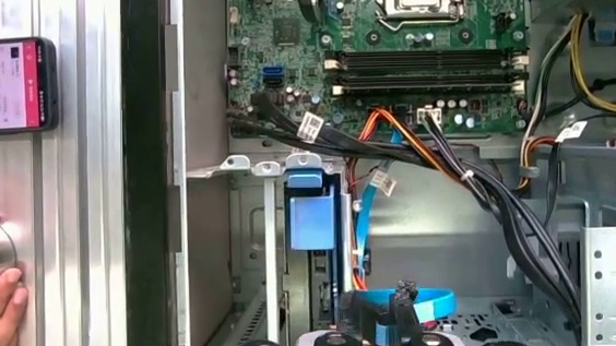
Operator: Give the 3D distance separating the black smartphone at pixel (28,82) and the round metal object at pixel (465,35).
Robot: ~366 millimeters
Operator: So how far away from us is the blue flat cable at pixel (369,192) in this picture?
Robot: ~319 millimeters
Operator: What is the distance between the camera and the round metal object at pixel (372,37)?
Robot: ~352 millimeters
